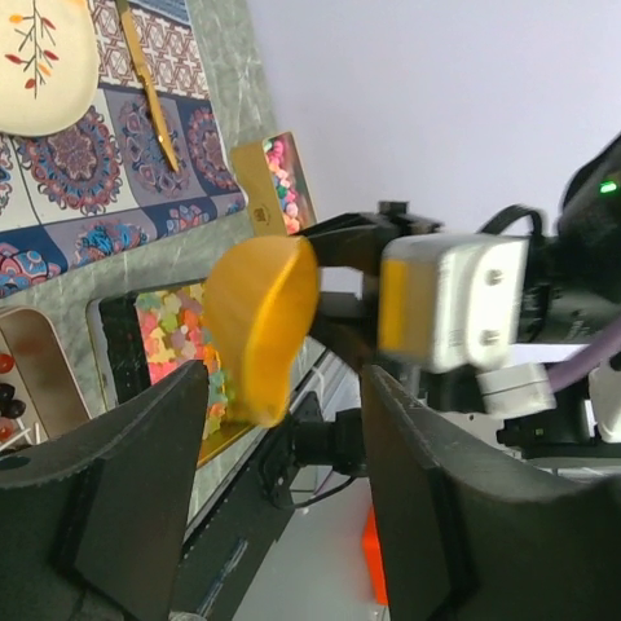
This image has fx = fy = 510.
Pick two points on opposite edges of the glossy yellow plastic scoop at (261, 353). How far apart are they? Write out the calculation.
Real size ≈ 8.0 cm
Opposite edges: (261, 237), (261, 424)
Size in the image = 424 − 237 = 187 px
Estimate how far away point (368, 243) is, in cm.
21.8
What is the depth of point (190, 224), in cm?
55.1
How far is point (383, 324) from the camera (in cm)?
17.4
